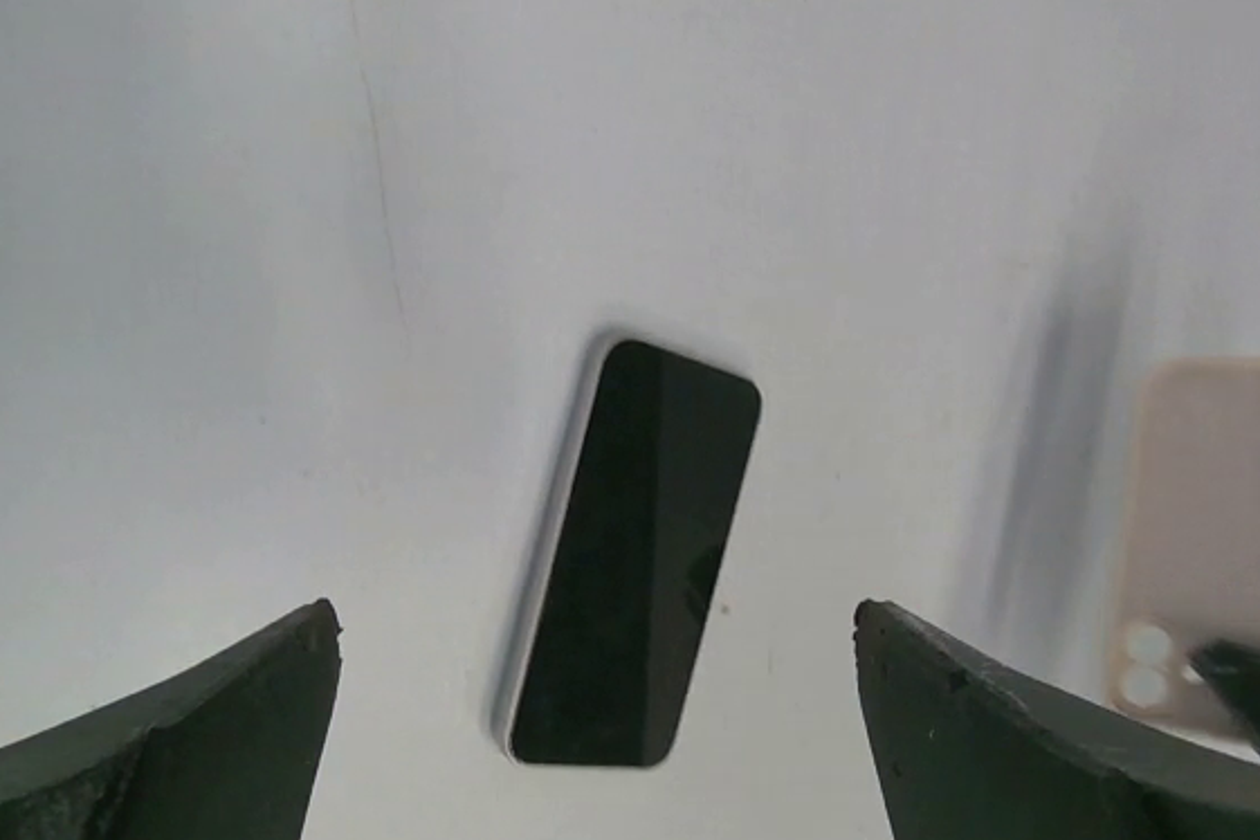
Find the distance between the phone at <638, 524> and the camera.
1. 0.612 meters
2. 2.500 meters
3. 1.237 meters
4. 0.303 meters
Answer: 4.
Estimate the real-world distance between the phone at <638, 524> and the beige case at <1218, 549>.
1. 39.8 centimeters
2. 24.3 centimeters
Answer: 2.
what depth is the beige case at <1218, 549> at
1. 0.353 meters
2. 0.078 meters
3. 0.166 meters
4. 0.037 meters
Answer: 1.
